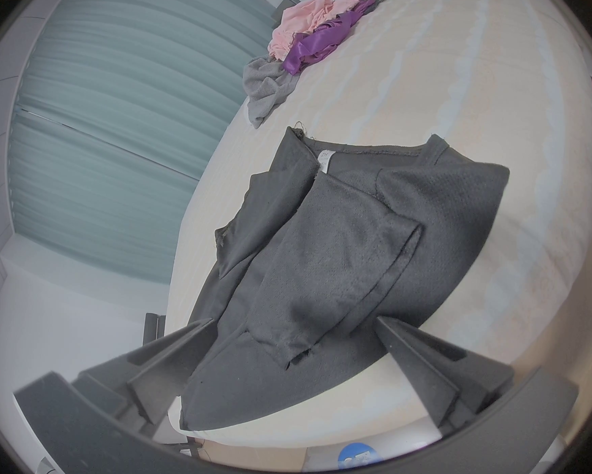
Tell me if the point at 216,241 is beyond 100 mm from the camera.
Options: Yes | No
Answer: Yes
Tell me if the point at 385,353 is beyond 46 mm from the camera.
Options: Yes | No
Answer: Yes
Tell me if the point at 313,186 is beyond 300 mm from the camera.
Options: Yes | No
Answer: No
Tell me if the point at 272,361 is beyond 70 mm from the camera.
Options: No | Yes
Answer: Yes
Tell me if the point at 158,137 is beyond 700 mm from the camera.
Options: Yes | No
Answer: Yes
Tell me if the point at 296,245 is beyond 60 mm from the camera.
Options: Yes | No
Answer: Yes
